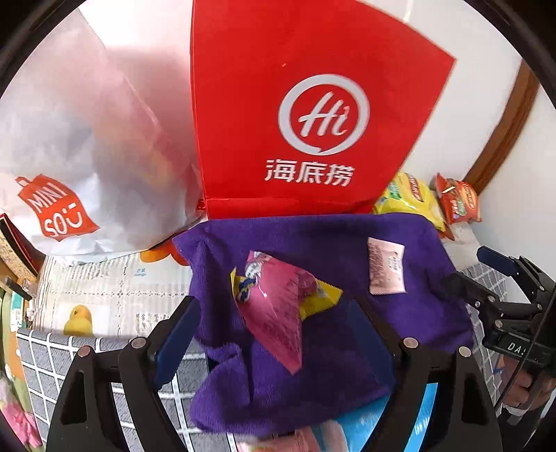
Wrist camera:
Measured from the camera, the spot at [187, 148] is 242 millimetres away.
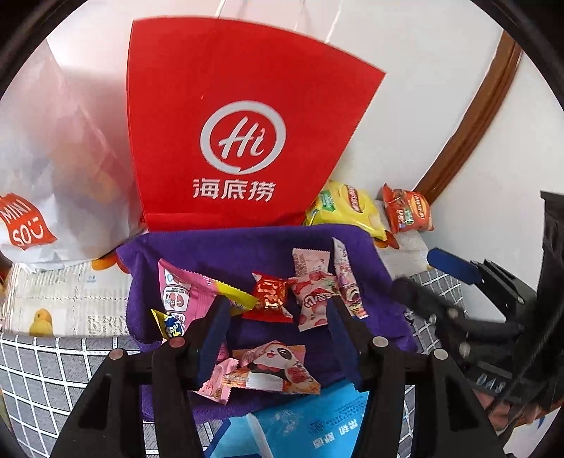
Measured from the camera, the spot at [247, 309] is 212 millimetres away.
